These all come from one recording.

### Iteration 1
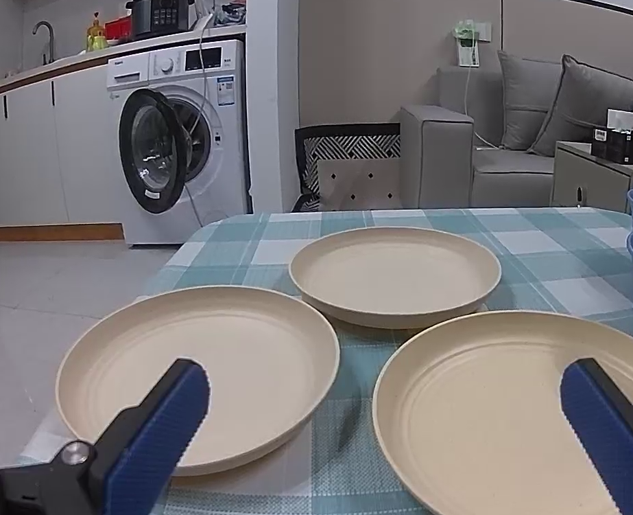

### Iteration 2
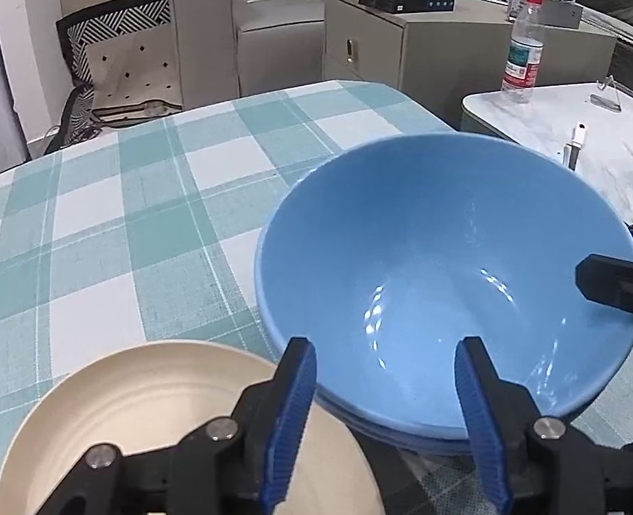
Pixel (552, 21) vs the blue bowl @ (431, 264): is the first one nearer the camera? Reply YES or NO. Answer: NO.
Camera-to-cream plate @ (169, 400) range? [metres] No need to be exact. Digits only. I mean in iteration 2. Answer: 0.2
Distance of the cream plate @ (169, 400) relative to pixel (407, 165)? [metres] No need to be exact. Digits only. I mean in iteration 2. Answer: 0.2
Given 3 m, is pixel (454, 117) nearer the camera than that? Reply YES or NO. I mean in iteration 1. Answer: YES.
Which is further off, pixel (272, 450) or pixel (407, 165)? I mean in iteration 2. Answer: pixel (407, 165)
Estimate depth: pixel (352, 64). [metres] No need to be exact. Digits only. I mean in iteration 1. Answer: 1.9
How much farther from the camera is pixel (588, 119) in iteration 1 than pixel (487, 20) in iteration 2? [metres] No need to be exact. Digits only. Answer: 0.7
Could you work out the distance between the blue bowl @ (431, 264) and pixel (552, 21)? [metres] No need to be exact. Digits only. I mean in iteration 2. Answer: 0.9
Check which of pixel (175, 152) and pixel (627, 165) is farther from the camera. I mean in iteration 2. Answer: pixel (627, 165)
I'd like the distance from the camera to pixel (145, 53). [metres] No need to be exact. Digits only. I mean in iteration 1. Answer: 1.5
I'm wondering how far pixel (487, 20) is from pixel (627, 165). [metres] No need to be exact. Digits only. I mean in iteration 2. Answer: 0.4
